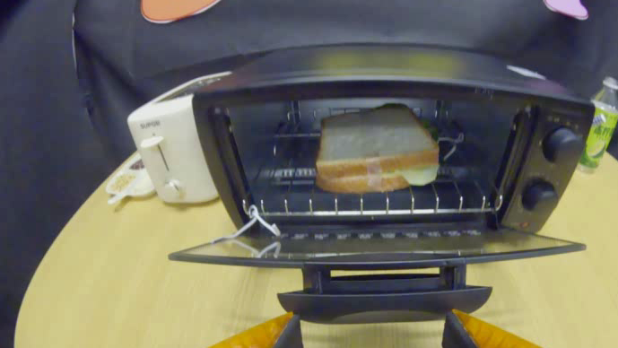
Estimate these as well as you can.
Estimate depth: point 158,156.
a: 23.3 inches
b: 13.2 inches
=> b
So how far away from us is point 200,178 in this picture?
a: 14.1 inches
b: 4.8 inches
c: 8.2 inches
=> a
i need the depth for point 548,44
a: 19.7 inches
b: 41.6 inches
c: 9.3 inches
=> a
